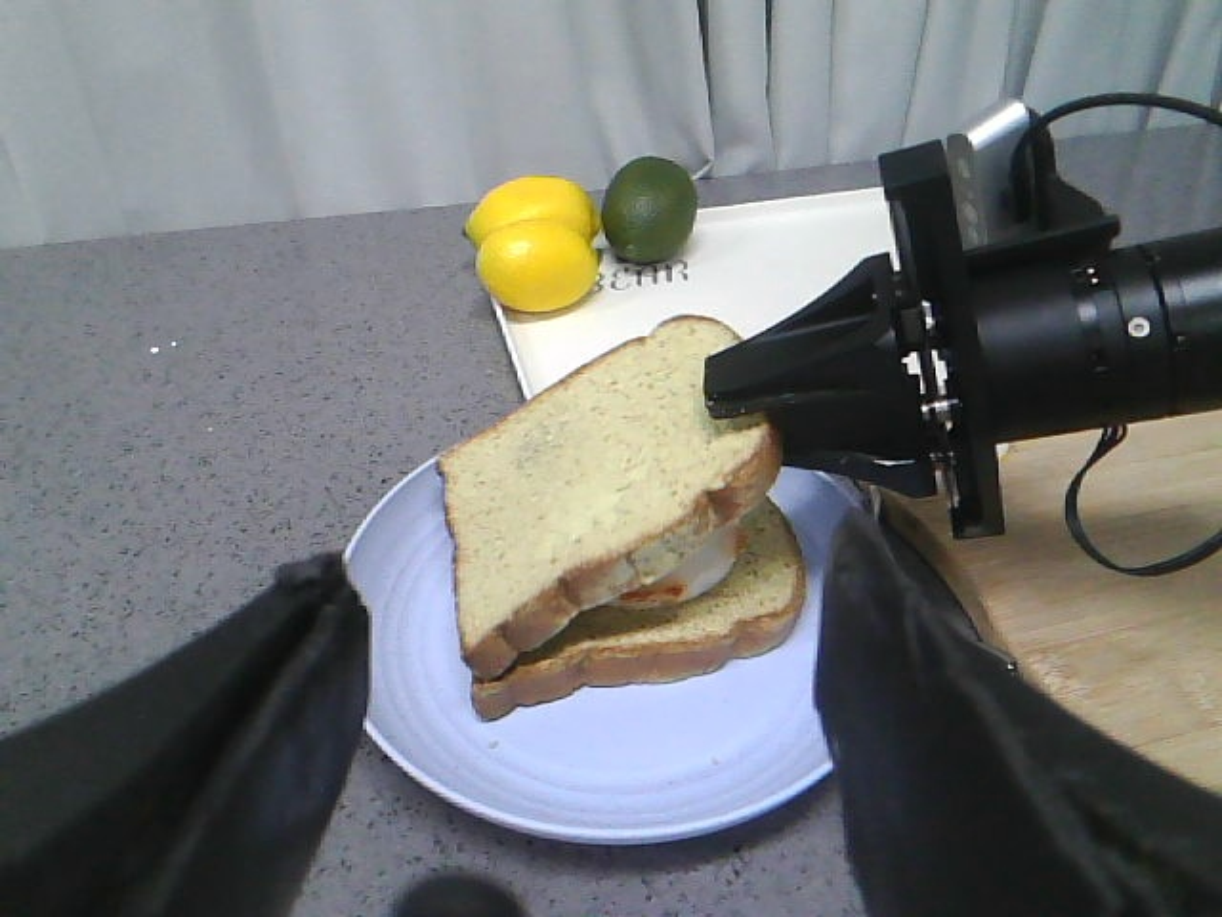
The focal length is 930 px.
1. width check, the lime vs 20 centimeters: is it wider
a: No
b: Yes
a: No
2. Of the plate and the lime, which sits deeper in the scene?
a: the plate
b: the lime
b: the lime
